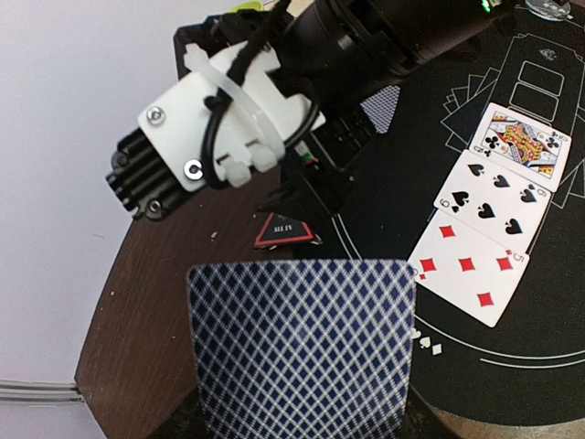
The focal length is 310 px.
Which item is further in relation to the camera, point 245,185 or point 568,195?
point 245,185

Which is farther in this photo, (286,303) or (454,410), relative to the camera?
(454,410)

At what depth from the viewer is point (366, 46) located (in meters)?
0.109

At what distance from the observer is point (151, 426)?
0.964ft

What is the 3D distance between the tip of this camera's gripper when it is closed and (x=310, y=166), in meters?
0.103

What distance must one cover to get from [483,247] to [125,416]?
45.9cm

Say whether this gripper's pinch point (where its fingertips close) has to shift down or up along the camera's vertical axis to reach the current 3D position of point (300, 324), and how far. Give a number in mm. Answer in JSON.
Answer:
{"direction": "up", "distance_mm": 30}

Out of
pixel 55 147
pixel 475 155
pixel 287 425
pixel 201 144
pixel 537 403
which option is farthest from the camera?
pixel 55 147

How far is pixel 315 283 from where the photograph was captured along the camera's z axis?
0.070 m

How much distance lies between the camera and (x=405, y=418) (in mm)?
67

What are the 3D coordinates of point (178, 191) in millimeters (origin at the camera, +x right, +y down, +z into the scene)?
(-45, -14, 108)

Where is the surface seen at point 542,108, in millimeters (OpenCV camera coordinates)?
(224, -111, 209)

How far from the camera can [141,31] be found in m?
0.324

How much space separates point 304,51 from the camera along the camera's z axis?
122 millimetres

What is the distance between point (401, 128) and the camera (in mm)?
268

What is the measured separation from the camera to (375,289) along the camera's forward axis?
0.230ft

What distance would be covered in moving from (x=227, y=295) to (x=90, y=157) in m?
0.398

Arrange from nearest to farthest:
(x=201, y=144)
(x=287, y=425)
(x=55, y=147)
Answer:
(x=287, y=425), (x=201, y=144), (x=55, y=147)

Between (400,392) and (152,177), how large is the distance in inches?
4.17

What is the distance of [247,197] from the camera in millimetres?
328

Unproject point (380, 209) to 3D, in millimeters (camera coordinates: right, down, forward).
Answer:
(68, -16, 255)

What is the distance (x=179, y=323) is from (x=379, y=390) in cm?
30.1

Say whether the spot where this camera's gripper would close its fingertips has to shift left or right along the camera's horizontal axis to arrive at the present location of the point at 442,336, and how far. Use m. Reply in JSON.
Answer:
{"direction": "right", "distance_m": 0.104}

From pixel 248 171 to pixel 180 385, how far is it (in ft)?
0.951

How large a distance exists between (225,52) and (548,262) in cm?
24.9

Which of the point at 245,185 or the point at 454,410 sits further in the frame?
the point at 245,185

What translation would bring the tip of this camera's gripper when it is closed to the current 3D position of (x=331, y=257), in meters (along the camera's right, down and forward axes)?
(0.025, -0.028, 0.169)
